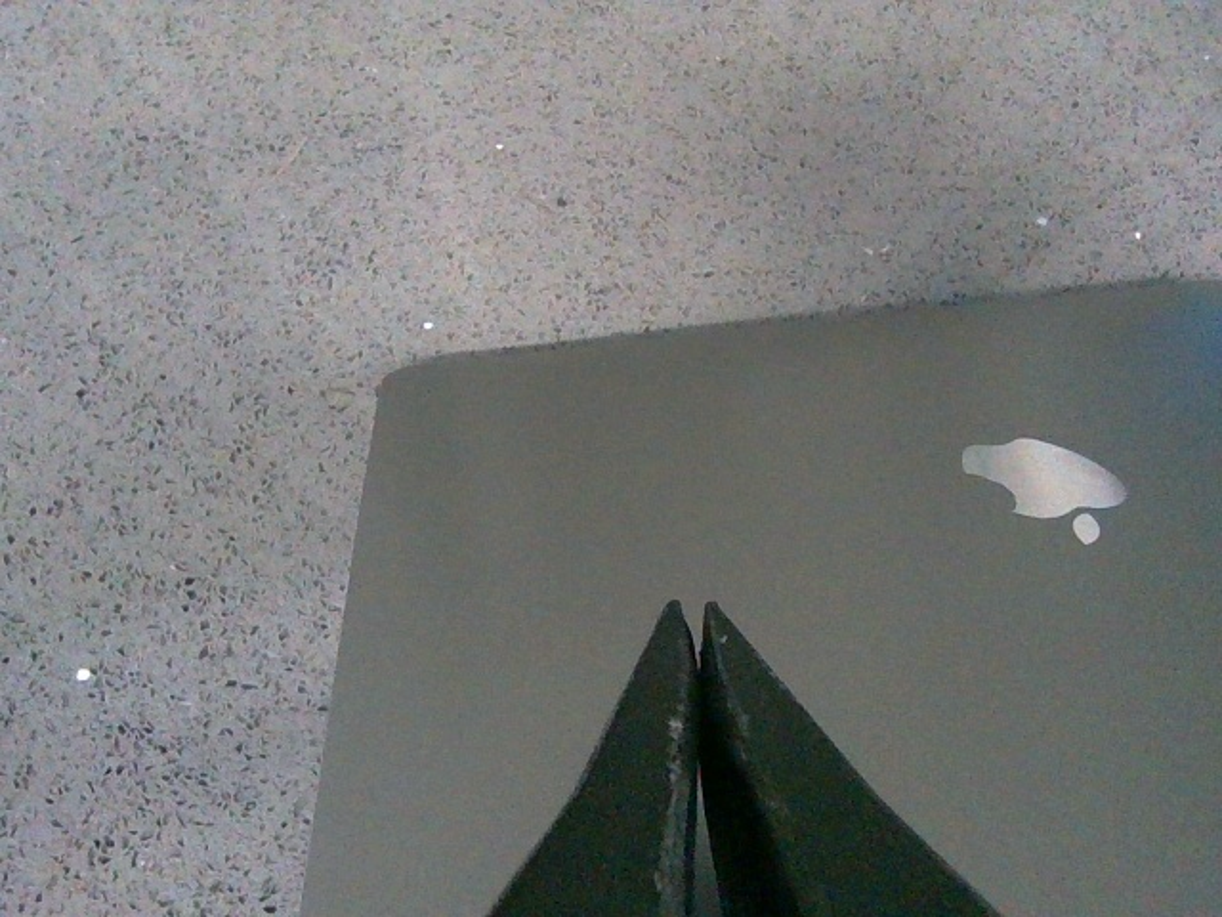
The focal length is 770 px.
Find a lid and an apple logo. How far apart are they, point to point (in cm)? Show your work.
Lid: at (802, 631), depth ≈ 21.8 cm
Apple logo: at (1039, 478), depth ≈ 24.2 cm
Offset across the image ≈ 9.3 cm
Depth offset = 24.2 - 21.8 = 2.4 cm
Total distance = √(offset across the image² + depth offset²) = √(9.3² + 2.4²) = 9.6 cm
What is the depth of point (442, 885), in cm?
19.4
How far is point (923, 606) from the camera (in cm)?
22.2
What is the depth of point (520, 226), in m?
0.263
